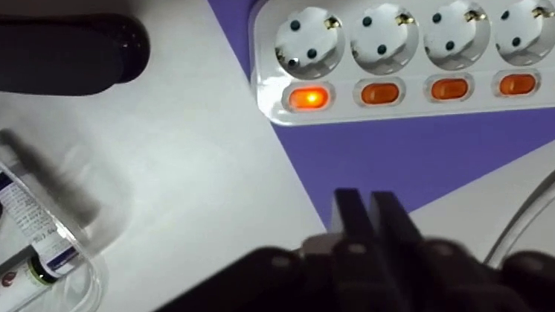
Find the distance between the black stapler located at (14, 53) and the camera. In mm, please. about 264 millimetres
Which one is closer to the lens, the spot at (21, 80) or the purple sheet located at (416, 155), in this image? the spot at (21, 80)
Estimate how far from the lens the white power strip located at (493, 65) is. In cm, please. about 31.7 centimetres
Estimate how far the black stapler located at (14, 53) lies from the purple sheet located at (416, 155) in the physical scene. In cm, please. about 25.3 centimetres
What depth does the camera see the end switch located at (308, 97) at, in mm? about 310 millimetres
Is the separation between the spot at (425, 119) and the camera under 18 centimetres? no
